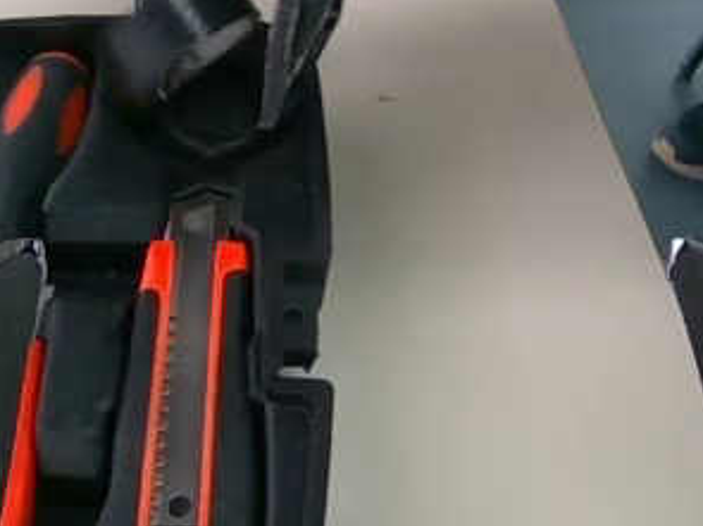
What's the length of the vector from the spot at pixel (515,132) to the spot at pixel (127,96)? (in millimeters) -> The distance is about 129 millimeters.
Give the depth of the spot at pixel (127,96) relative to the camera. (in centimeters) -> Roughly 28.6 centimeters from the viewpoint.
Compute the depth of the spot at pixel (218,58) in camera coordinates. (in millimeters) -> About 288 millimeters from the camera.
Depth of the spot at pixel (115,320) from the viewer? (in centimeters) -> Somewhere near 24.5 centimeters.
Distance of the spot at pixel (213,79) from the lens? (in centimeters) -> Depth: 29.6 centimeters.
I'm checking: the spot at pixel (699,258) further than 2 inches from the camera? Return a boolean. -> true
